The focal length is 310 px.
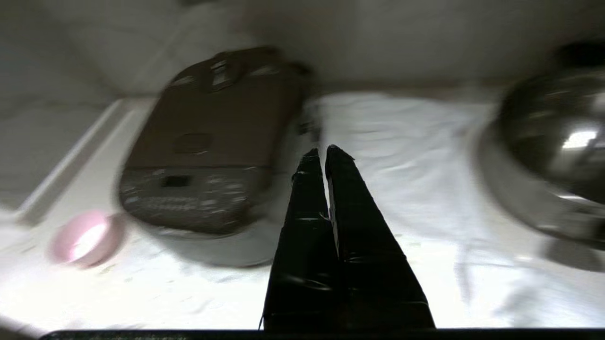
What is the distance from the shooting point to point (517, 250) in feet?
1.40

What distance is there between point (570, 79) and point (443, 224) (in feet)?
0.96

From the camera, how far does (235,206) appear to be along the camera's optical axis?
1.146 feet

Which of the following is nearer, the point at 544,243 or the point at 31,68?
the point at 544,243

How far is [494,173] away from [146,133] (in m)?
0.54

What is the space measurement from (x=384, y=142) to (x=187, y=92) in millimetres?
362

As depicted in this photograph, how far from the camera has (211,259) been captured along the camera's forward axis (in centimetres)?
43.6

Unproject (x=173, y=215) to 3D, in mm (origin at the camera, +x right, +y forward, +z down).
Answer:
(-160, 373, 53)

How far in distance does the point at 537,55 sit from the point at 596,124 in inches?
6.02

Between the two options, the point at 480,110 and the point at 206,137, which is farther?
the point at 480,110

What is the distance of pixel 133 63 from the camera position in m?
0.81

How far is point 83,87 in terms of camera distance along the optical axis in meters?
0.81

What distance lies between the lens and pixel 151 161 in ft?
1.41

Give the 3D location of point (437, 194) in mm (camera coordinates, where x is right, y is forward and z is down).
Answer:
(224, 499, 36)

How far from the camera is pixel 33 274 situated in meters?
0.62

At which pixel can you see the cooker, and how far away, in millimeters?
[207,142], 417 millimeters

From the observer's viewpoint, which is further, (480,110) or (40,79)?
(40,79)

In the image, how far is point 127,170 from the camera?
1.440ft
